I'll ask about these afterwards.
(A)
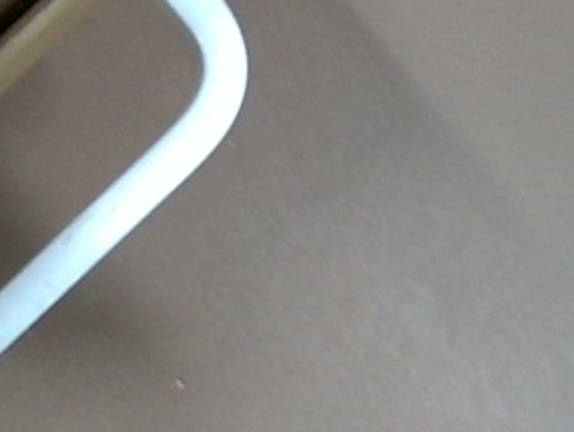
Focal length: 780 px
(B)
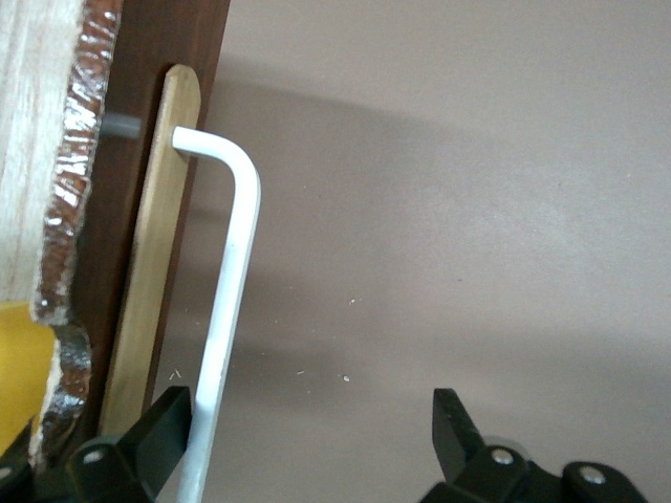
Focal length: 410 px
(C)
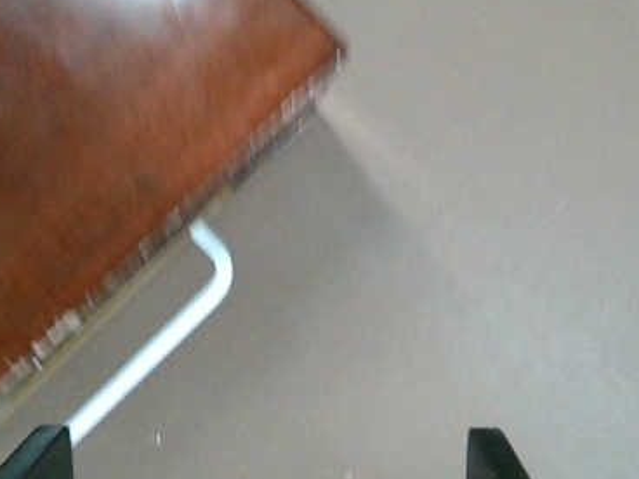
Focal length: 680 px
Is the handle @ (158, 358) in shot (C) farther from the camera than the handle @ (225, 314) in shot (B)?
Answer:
yes
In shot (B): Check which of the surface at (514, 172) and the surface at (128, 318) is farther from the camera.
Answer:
the surface at (514, 172)
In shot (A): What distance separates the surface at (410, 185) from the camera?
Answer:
28.8 cm
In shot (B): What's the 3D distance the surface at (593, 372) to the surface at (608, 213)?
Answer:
11.2 cm
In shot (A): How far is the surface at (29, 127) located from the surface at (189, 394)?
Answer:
10.9 cm
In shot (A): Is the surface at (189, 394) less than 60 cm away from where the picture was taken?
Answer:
yes
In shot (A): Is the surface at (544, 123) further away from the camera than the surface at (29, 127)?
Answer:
yes
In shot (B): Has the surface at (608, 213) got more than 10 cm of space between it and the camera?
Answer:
yes
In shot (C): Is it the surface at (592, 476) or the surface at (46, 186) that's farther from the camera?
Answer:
the surface at (592, 476)
